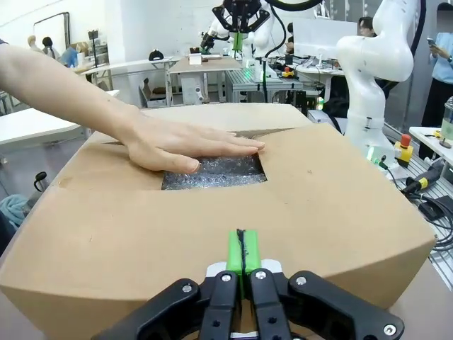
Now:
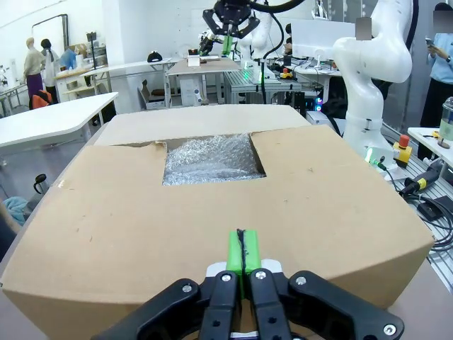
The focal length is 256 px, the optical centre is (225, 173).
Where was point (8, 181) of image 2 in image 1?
[9, 179]
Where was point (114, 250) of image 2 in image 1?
[113, 248]
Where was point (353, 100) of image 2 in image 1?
[355, 98]
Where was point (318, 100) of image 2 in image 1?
[320, 99]
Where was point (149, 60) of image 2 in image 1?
[151, 58]
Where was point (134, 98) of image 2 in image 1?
[136, 96]
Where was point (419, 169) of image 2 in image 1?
[420, 169]
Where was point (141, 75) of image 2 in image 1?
[143, 73]
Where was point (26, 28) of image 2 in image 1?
[27, 26]
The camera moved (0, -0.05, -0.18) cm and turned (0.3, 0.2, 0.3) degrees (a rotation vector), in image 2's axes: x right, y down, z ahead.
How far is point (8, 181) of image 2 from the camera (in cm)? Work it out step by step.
Same point in image 1: (9, 179)
Lens distortion: too large to triangulate
Depth ≈ 218.5 cm
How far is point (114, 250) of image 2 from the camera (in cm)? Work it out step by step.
Same point in image 1: (113, 248)
Lens distortion: too large to triangulate
Depth ≈ 16.6 cm
